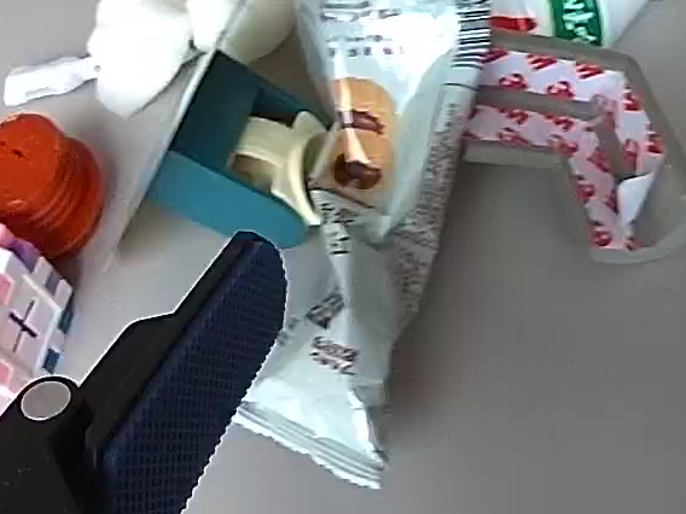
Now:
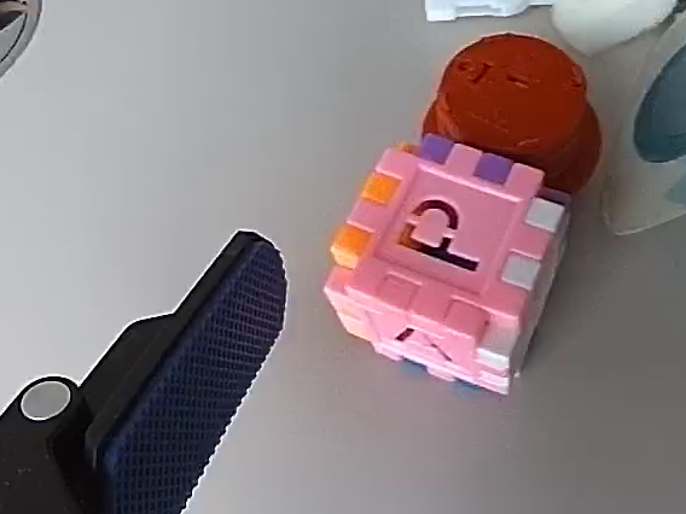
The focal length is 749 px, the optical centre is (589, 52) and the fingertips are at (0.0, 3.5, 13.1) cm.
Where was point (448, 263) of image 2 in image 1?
out of view
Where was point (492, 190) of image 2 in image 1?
out of view
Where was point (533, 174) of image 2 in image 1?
out of view
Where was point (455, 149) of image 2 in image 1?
out of view
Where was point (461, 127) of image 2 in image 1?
out of view
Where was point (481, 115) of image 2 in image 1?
out of view
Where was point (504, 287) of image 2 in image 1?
out of view
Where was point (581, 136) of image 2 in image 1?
[68, 194]
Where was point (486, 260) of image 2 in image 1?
out of view
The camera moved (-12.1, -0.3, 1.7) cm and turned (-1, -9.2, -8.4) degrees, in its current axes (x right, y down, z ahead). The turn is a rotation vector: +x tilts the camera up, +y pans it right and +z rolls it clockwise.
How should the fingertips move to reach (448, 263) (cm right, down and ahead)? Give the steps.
Same point in image 1: out of view, so can't triangulate
Estimated depth: about 13.7 cm
Right of the camera: about -2.7 cm
Down from the camera: about 4.0 cm
Offset = (right, down, depth) - fingertips = (-2.7, 4.0, 13.7) - (0.0, 3.5, 13.1) = (-2.7, 0.5, 0.6) cm
Between the fingers? maybe
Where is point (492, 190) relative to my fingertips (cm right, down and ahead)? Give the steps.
Same point in image 1: out of view, so can't triangulate
Estimated depth: about 14.8 cm
Right of the camera = (x - centre x) * depth / focal length = (492 - 589) * 14.8 / 749 = -1.9 cm
Down from the camera = (y - centre y) * depth / focal length = (190 - 52) * 14.8 / 749 = 2.7 cm
Offset = (right, down, depth) - fingertips = (-1.9, 2.7, 14.8) - (0.0, 3.5, 13.1) = (-1.9, -0.8, 1.7) cm
Between the fingers? no
